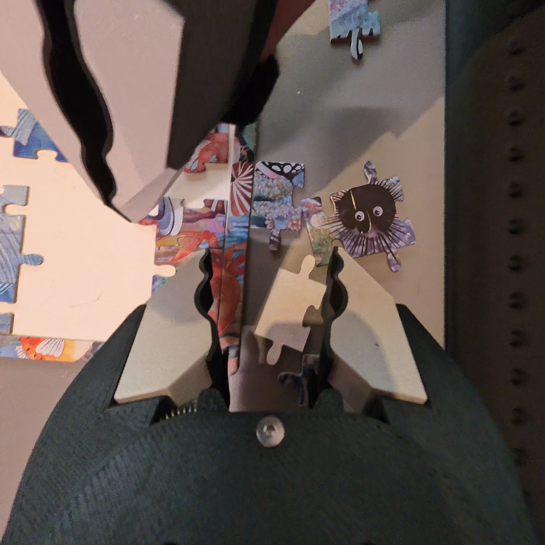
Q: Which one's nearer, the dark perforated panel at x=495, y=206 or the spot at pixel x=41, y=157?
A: The dark perforated panel at x=495, y=206.
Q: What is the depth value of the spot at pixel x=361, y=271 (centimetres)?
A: 10.8 cm.
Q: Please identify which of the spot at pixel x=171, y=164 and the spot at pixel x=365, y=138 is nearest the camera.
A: The spot at pixel x=171, y=164.
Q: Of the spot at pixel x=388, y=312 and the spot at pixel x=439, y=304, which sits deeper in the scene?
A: The spot at pixel x=439, y=304.
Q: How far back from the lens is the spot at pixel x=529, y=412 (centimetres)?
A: 12.8 cm.
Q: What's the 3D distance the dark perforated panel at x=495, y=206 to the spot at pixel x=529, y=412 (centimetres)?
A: 11.8 cm.
